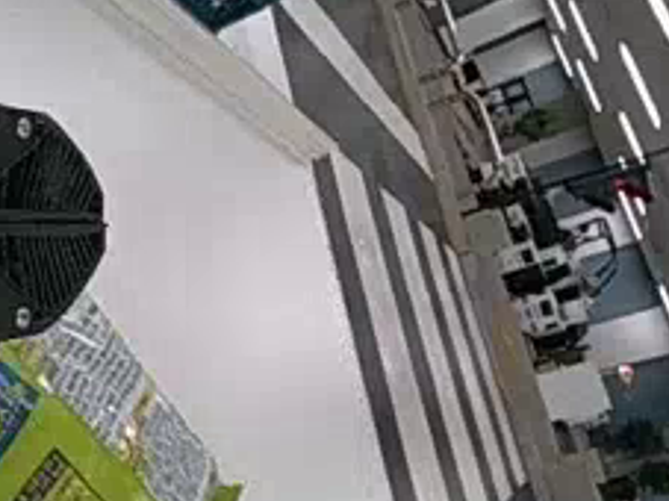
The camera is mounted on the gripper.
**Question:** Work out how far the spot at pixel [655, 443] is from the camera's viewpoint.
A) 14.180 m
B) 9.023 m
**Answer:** A)

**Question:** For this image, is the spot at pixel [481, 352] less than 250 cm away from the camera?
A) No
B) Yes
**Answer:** A)

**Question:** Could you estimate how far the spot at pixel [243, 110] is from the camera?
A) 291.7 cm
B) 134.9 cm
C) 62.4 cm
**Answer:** C)

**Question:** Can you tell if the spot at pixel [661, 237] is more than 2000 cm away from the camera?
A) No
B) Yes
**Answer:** A)

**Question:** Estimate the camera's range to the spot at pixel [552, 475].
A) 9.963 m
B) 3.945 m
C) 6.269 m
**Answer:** C)

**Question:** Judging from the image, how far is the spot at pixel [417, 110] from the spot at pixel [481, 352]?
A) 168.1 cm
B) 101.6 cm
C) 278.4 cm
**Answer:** C)

